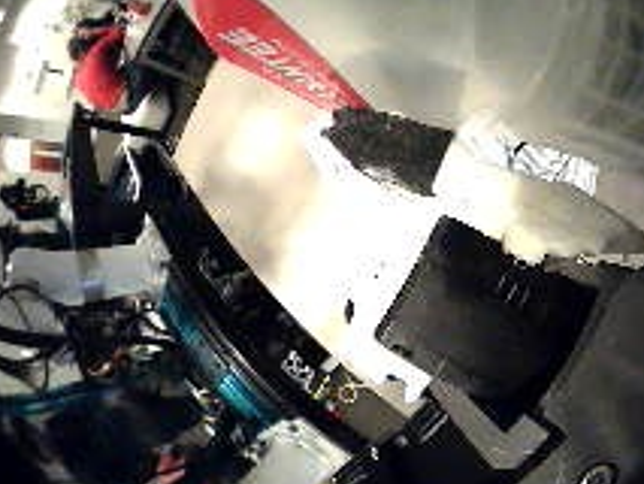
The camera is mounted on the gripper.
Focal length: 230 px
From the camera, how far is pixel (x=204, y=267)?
0.442 m.
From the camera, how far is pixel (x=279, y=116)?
0.320 m.
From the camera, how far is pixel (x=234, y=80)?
0.362 m.
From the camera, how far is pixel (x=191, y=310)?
0.397 m.
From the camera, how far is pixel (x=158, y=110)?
1.371 m.
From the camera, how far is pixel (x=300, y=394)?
0.348 m.
